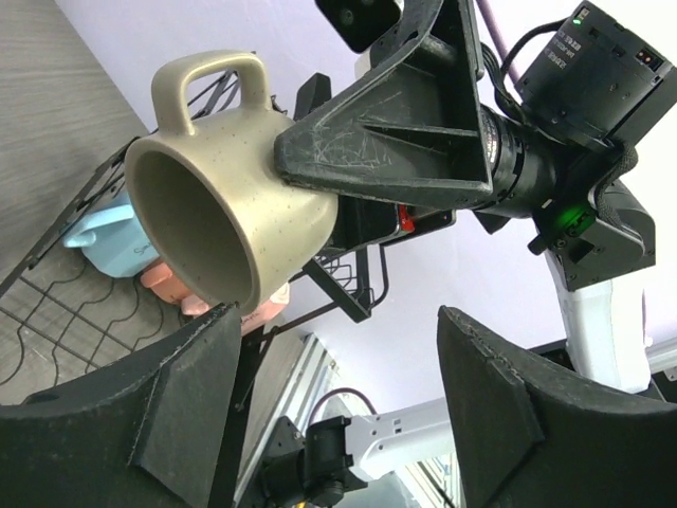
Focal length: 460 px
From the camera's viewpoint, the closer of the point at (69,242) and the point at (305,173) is the point at (305,173).
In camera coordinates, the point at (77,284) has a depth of 0.483 metres.
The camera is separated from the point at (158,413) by 0.083 metres.
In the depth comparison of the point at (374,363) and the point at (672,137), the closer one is the point at (672,137).
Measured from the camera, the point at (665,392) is 0.851 metres away.
